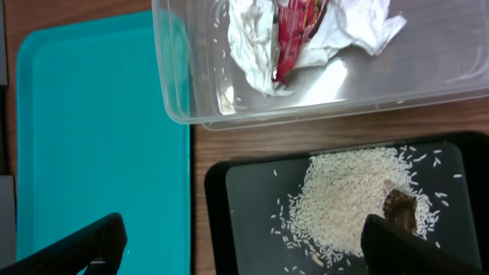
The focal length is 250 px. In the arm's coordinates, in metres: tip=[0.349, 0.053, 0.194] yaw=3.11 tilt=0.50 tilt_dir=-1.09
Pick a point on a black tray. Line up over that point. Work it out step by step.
Black tray: pixel (471, 142)
Going straight down, the gripper lands at: (287, 167)
Offset right in the image ~ 0.172 m
Offset up in the image ~ 0.031 m
Image right, in the arm's axes = (cos(yaw), sin(yaw)) = (cos(3.11), sin(3.11)) = (-1.000, 0.032)
Image up, in the arm's axes = (-sin(yaw), cos(yaw)) = (-0.032, -1.000)
Move = offset right * image right + offset up * image up = 0.172 * (-1.000, 0.032) + 0.031 * (-0.032, -1.000) = (-0.173, -0.025) m
New position = tip + move = (0.349, 0.053) + (-0.173, -0.025) = (0.176, 0.028) m
Distance to move = sqrt((-0.173)**2 + (-0.025)**2) = 0.175 m
Lined up already (within 0.02 m)? 0.175 >= 0.02, so no
